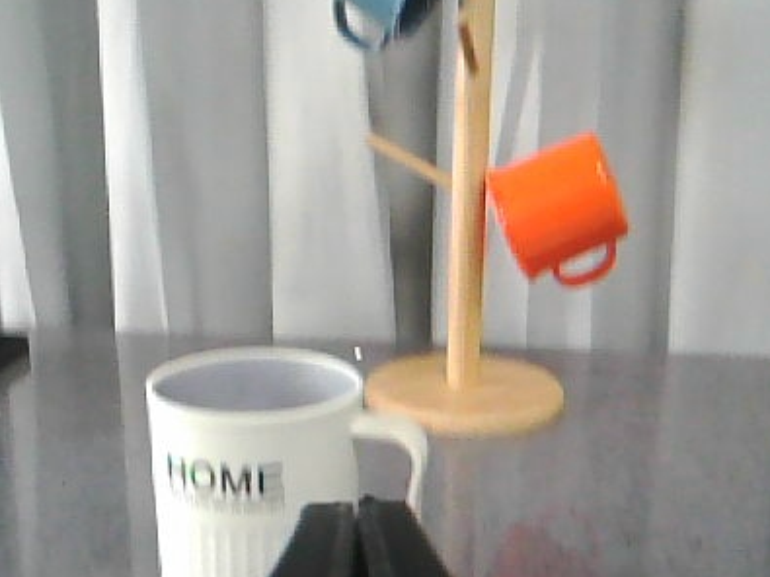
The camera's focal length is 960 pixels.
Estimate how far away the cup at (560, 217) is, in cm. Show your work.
Real size ≈ 7.0 cm
Edge pixels: (506, 239), (619, 195)
Apparent size = √((619 − 506)² + (239 − 195)²) = 121 px
Distance from the camera = focal length × real size / apparent size = 960 × 7.0 / 121 = 55.5 cm
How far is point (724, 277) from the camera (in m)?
0.72
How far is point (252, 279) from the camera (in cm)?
80.2
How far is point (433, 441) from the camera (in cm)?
56.8
